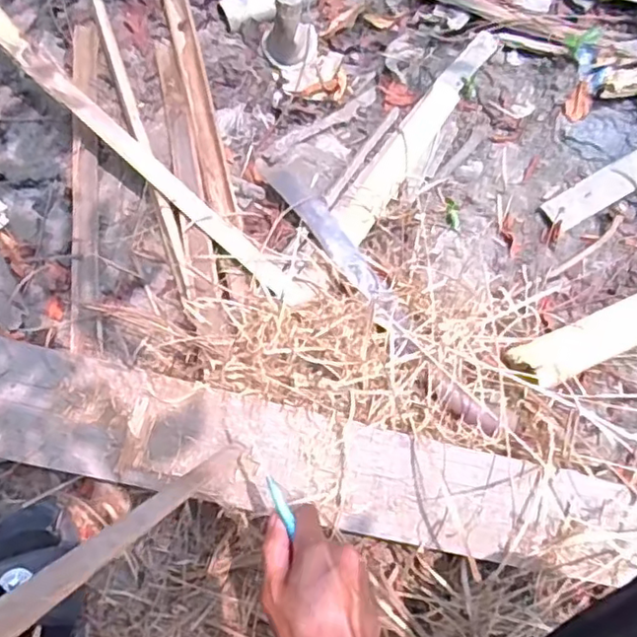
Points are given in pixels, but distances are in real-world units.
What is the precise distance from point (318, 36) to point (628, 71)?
41.7 cm

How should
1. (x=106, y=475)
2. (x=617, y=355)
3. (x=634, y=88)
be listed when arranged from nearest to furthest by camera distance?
(x=106, y=475) → (x=617, y=355) → (x=634, y=88)

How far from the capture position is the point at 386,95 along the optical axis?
2.721ft

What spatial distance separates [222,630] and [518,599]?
29.8 cm

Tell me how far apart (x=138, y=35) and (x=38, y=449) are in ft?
1.934

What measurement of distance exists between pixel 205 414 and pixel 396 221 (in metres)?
0.350

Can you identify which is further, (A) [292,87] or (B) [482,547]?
(A) [292,87]

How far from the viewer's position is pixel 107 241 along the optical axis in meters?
0.764

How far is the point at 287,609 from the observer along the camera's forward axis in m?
0.417

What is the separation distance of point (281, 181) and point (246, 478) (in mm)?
376

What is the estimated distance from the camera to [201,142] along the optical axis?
79.6cm

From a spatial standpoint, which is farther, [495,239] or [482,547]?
[495,239]

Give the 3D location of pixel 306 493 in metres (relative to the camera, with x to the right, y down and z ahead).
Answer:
(-0.011, 0.161, 0.573)

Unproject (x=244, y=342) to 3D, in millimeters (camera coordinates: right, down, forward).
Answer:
(-76, 25, 638)

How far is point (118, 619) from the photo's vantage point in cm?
65.7

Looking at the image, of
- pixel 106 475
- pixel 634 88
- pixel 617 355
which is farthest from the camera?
pixel 634 88

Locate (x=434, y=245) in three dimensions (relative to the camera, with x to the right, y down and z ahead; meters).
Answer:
(0.144, -0.091, 0.773)

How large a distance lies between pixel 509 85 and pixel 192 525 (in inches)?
27.04

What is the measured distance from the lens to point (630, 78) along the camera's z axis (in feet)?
2.659

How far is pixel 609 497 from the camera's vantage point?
592 millimetres

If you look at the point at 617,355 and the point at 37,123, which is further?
the point at 37,123

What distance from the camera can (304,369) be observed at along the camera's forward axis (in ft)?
2.169

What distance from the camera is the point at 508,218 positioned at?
79.0 cm
